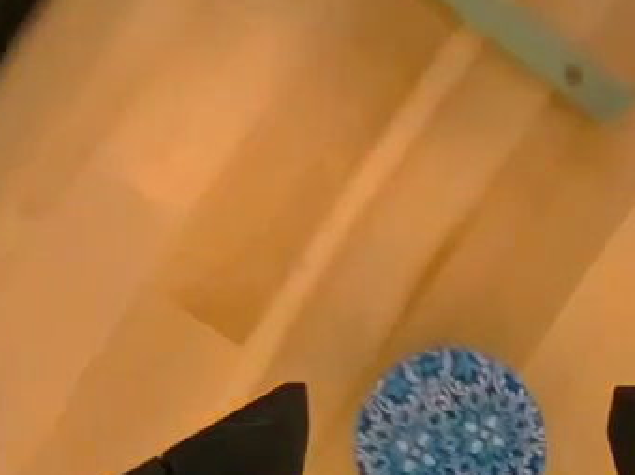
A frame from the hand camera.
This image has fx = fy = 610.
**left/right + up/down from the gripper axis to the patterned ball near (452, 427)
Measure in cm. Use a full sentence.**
Aligning the claw with the patterned ball near (452, 427) in the gripper's frame takes 0.6 cm to the right and 4.9 cm down.

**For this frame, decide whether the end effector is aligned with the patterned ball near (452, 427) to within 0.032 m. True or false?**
false

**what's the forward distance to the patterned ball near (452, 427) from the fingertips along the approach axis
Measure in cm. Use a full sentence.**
Projected onto the approach axis, the distance from the fingertips to the patterned ball near (452, 427) comes to 7.4 cm.

